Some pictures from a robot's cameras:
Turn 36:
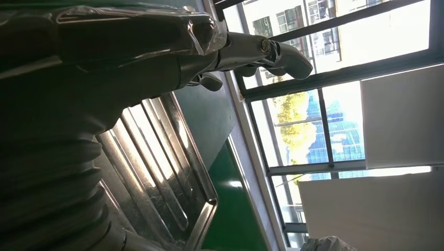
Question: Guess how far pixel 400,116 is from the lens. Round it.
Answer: Approximately 6 feet

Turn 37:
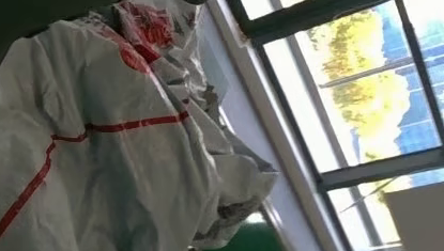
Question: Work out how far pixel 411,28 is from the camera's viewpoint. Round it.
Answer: Approximately 7 feet

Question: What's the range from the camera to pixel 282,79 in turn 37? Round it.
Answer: Approximately 8 feet

